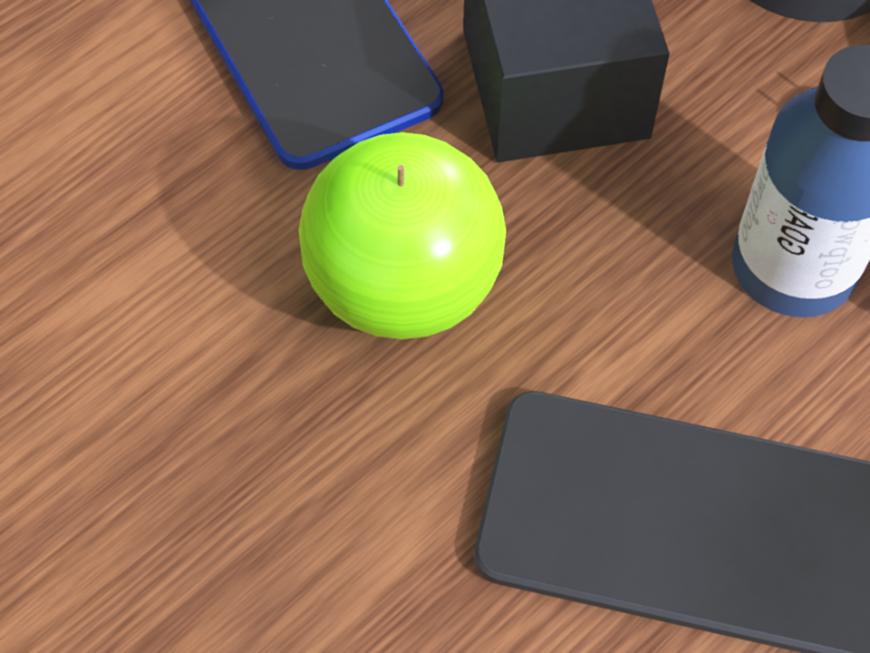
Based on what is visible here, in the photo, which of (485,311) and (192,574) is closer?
(192,574)

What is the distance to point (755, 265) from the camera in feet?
1.942

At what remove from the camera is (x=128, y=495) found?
0.568 meters

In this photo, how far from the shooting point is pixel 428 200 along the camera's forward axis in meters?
0.547

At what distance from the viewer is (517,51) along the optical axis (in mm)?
593

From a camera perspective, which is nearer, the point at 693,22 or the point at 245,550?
the point at 245,550

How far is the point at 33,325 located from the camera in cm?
60.1

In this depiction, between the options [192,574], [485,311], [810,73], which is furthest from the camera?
[810,73]

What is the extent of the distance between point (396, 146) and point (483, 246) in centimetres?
4.8

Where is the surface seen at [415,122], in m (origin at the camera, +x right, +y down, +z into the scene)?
(-0.008, -0.084, 0.644)

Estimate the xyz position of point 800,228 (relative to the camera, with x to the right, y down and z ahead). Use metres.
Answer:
(0.129, -0.035, 0.554)

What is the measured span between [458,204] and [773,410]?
5.67 inches

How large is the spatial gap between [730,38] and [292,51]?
0.186 metres

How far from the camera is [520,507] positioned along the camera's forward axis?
55.8cm

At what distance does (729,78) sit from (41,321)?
29.9 centimetres

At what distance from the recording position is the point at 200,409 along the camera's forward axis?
58.4 cm

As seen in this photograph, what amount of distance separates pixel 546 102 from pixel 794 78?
12.1cm

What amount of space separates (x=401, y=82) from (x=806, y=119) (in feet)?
0.602

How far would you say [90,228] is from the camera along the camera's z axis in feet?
2.040

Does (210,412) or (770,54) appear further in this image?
(770,54)

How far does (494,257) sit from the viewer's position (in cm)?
56.4

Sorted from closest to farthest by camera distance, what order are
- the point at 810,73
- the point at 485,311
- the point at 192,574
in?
1. the point at 192,574
2. the point at 485,311
3. the point at 810,73

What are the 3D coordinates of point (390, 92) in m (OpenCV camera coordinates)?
(-0.018, -0.096, 0.644)
